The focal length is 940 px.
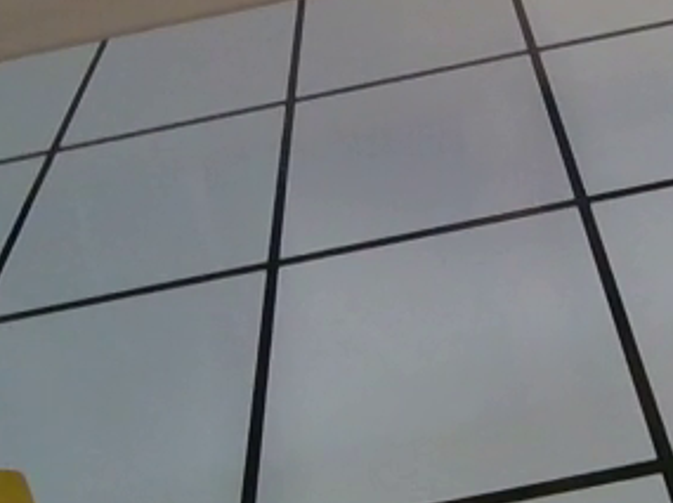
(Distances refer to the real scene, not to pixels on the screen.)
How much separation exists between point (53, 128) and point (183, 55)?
0.219 ft

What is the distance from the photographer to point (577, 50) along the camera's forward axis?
356 millimetres

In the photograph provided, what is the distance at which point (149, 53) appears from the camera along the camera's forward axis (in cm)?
44.9

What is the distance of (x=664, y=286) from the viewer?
25.1 cm

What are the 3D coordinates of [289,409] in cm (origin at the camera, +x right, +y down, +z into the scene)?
(-1.2, 4.2, 25.7)

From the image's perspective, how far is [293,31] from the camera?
1.404ft

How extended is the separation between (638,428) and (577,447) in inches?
0.61

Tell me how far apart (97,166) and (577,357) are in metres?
0.22

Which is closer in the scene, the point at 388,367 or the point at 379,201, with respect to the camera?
the point at 388,367

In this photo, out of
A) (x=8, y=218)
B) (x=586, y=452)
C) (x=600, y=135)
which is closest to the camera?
(x=586, y=452)

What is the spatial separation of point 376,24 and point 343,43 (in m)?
0.02

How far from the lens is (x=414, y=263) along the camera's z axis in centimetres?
28.7

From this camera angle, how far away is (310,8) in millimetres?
444

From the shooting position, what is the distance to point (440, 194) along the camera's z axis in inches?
12.19

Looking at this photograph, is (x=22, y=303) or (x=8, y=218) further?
(x=8, y=218)

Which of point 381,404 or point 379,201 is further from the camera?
point 379,201

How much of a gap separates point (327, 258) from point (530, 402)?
0.09m

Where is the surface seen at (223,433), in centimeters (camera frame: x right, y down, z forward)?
(-2.9, 4.7, 25.7)

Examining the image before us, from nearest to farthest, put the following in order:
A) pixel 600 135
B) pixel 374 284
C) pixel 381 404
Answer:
pixel 381 404 < pixel 374 284 < pixel 600 135

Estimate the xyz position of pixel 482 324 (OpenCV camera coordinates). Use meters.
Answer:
(0.041, 0.020, 0.260)

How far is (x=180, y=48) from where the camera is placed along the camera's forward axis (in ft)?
1.45

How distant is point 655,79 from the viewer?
12.90 inches

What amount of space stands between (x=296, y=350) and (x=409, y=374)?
0.118 feet
